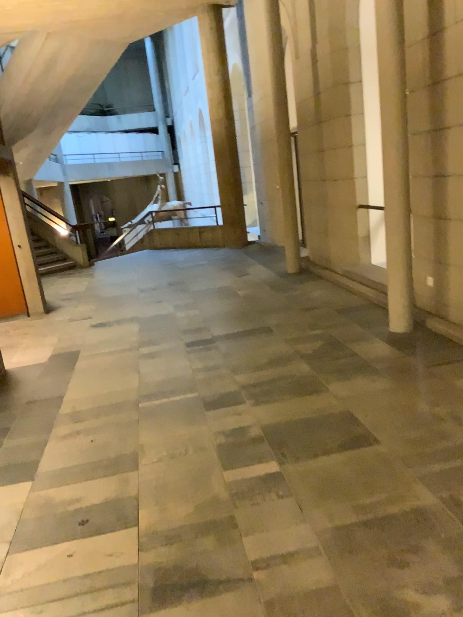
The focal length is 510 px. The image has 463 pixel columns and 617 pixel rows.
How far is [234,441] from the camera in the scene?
3105 millimetres

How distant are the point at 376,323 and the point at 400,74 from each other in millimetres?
2214

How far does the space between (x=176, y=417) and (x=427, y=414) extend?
163 cm

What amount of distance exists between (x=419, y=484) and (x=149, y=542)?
1.30 meters

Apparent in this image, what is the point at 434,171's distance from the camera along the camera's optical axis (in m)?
4.64

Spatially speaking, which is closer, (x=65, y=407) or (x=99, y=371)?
(x=65, y=407)

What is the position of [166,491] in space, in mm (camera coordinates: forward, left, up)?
(2664, 333, -989)

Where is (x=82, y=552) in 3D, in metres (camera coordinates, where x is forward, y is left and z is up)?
(2.29, 0.66, -1.12)

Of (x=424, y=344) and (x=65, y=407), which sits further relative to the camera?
(x=424, y=344)

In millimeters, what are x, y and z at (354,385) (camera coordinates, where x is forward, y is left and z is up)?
(3674, -890, -602)

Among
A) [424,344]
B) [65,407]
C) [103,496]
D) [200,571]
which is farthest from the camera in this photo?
[424,344]

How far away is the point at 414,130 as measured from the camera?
4512 millimetres

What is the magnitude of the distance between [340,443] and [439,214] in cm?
273

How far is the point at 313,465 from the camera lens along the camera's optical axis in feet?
9.00

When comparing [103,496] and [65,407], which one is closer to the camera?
[103,496]

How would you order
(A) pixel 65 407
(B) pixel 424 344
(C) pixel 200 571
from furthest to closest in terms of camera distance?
(B) pixel 424 344 → (A) pixel 65 407 → (C) pixel 200 571

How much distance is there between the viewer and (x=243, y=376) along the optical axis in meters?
4.11

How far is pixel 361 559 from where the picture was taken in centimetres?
205

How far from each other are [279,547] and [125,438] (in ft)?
4.72

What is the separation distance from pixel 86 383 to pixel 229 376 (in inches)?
48.3

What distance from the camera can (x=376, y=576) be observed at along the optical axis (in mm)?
1960

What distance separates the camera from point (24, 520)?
2.57m

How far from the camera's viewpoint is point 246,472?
2.75 meters
